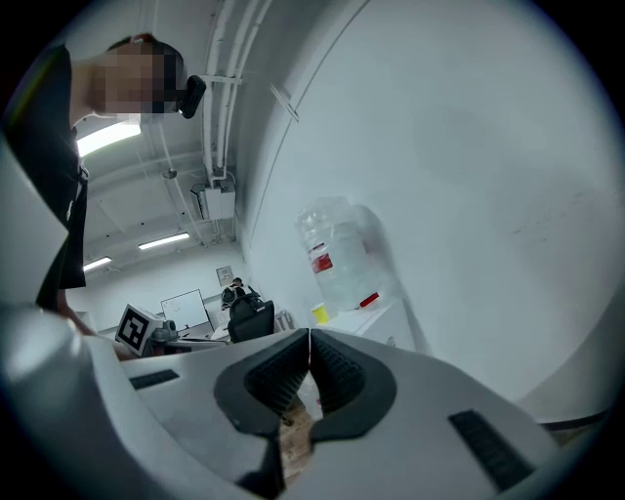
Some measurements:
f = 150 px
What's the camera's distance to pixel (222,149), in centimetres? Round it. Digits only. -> 134
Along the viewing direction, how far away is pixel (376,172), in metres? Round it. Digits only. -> 0.53
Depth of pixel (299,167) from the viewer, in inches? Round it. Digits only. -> 37
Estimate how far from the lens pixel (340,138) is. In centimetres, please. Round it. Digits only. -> 61
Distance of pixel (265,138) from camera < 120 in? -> yep
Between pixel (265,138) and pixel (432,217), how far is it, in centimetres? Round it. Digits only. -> 166
